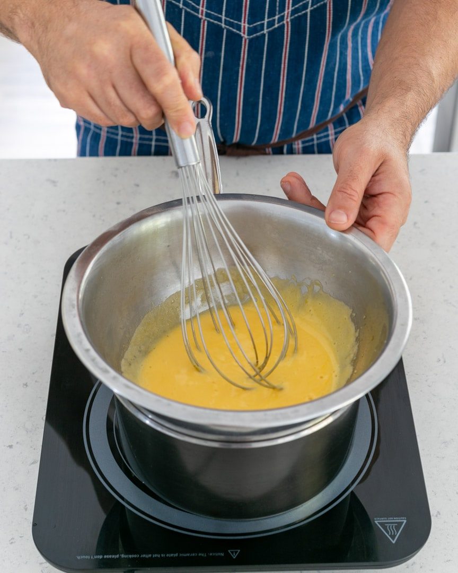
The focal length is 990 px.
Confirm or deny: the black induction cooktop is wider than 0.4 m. No
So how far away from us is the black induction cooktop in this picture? Maybe 0.709 m.
